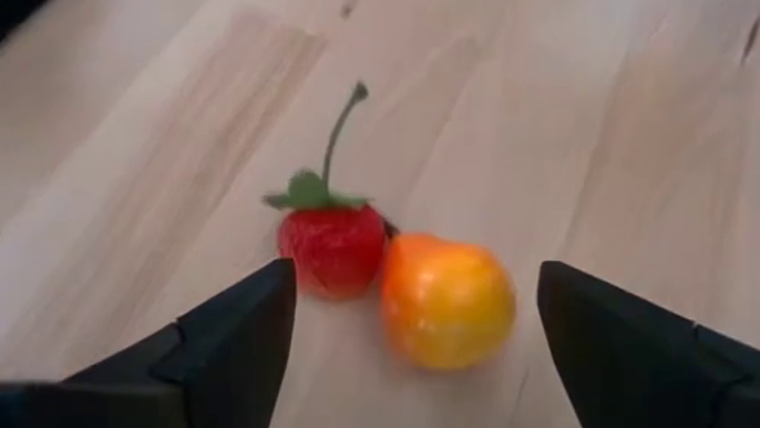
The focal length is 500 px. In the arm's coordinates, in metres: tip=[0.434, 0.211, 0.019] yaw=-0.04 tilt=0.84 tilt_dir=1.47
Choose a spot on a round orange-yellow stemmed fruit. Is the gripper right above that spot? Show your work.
Round orange-yellow stemmed fruit: at (448, 293)
Going straight down, the gripper lands at: (424, 283)
Offset right in the image ≈ 0.005 m
Offset up in the image ≈ -0.003 m
Image right, in the arm's axes = (cos(yaw), sin(yaw)) = (cos(-0.04), sin(-0.04)) = (0.999, -0.040)
Image up, in the arm's axes = (-sin(yaw), cos(yaw)) = (0.040, 0.999)
Move = offset right * image right + offset up * image up = 0.005 * (0.999, -0.040) + (-0.003) * (0.040, 0.999) = (0.005, -0.003) m
New position = tip + move = (0.434, 0.211) + (0.005, -0.003) = (0.439, 0.208) m
Length of the move = sqrt(0.005^2 + (-0.003)^2) = 0.006 m
Lined up (within 0.02 m)? 0.006 < 0.02, so yes
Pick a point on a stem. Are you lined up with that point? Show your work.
Stem: at (359, 94)
Going straight down, the gripper lands at: (424, 283)
Offset right in the image ≈ -0.015 m
Offset up in the image ≈ 0.070 m
Image right, in the arm's axes = (cos(yaw), sin(yaw)) = (cos(-0.04), sin(-0.04)) = (0.999, -0.040)
Image up, in the arm's axes = (-sin(yaw), cos(yaw)) = (0.040, 0.999)
Move = offset right * image right + offset up * image up = -0.015 * (0.999, -0.040) + 0.070 * (0.040, 0.999) = (-0.012, 0.071) m
New position = tip + move = (0.434, 0.211) + (-0.012, 0.071) = (0.422, 0.282) m
Length of the move = sqrt((-0.012)^2 + 0.071^2) = 0.072 m
Lined up (within 0.02 m)? 0.072 >= 0.02, so no
